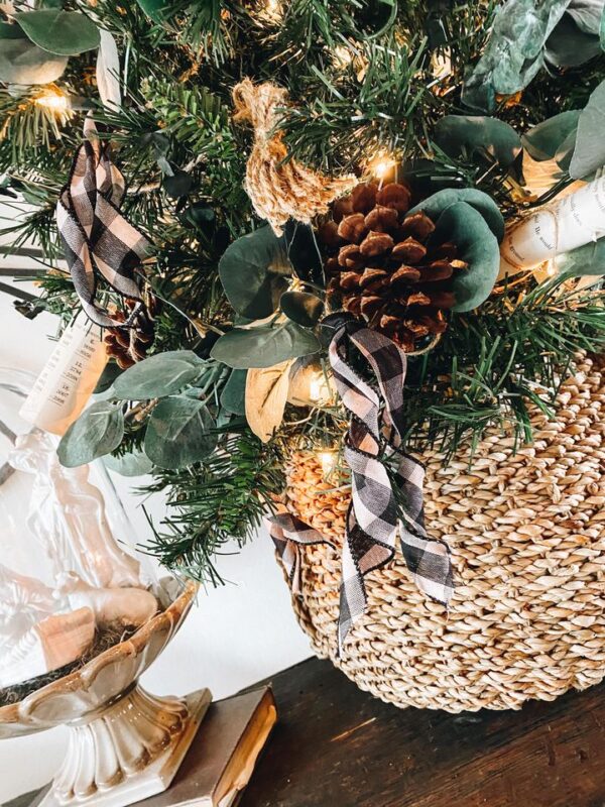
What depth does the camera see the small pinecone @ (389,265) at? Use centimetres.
55.8 centimetres

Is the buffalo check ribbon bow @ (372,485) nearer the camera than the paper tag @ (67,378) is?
yes

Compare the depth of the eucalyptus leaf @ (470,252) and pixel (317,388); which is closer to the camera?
the eucalyptus leaf @ (470,252)

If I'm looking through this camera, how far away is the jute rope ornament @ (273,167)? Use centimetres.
55.2 centimetres

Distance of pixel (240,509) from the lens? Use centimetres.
66.1 centimetres

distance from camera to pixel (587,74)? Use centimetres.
60.1 centimetres

